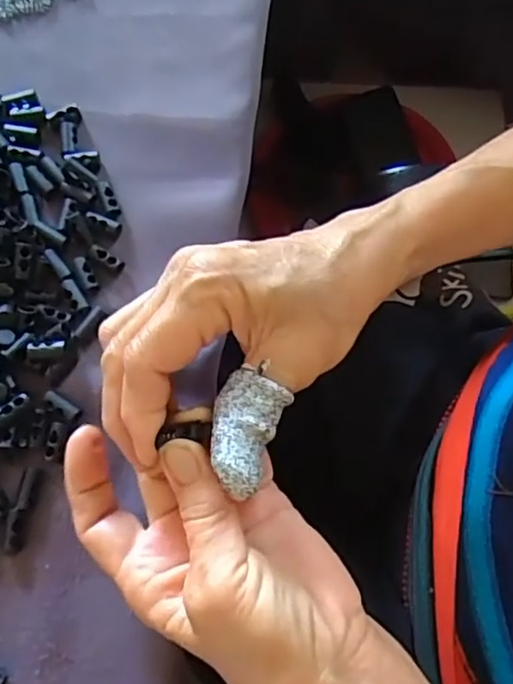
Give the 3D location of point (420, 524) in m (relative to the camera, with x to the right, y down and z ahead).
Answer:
(0.091, 0.100, 0.343)

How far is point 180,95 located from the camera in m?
0.336

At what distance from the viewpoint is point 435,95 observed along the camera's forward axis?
2.526ft

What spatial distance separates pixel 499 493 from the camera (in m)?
0.289

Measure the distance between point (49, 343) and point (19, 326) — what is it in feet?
0.060

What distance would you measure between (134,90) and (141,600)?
0.858 feet

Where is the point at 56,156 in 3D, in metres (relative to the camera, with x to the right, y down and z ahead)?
(-0.107, -0.100, 0.319)

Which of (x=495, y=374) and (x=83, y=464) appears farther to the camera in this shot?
(x=495, y=374)

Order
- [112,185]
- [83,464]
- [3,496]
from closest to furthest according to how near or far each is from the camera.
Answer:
[83,464]
[3,496]
[112,185]

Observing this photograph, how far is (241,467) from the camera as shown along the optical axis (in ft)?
0.693

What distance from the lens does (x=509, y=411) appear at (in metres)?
0.314

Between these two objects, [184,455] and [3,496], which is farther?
[3,496]

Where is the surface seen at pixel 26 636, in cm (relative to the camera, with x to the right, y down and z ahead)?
(-10.0, 12.6, 26.9)

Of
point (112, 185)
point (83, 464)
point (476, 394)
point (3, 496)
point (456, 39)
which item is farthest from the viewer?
point (456, 39)

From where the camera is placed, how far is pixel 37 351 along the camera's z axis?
286 millimetres

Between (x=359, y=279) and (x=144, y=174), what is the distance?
0.492 feet

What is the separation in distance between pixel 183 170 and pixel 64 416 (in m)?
0.142

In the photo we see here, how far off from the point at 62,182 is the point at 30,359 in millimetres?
95

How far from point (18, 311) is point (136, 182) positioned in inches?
3.66

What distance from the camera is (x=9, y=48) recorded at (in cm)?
34.1

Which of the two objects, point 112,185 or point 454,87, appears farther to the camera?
point 454,87

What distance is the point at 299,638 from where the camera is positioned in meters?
0.207

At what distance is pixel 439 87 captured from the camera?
765mm
